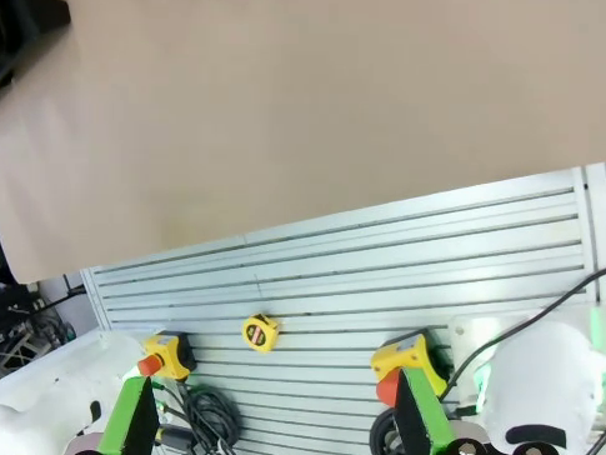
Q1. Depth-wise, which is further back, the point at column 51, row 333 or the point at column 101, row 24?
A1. the point at column 51, row 333

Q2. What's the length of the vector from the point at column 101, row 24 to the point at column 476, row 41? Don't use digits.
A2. forty-seven centimetres

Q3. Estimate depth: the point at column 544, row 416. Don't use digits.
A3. thirty-six centimetres

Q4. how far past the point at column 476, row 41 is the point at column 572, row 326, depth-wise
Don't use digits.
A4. thirteen centimetres

